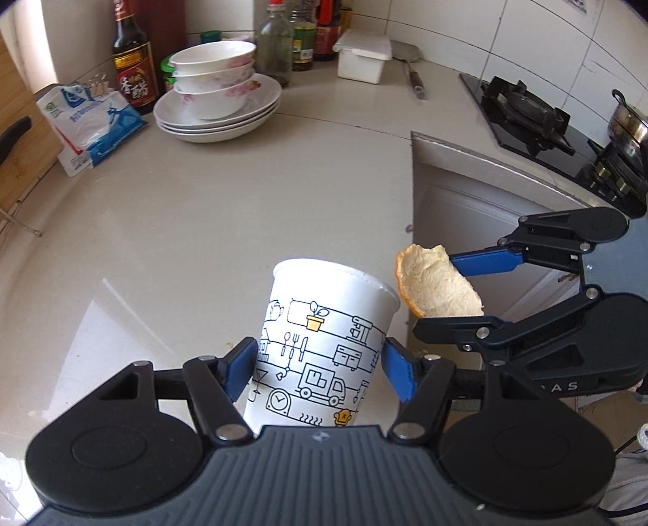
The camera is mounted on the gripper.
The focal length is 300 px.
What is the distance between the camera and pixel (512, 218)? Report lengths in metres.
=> 0.555 metres
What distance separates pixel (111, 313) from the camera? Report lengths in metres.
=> 0.218 metres
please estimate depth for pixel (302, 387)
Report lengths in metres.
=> 0.118 metres
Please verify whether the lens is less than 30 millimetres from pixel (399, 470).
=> No
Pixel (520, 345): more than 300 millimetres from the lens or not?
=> No
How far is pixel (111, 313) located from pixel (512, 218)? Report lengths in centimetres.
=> 70.5 centimetres
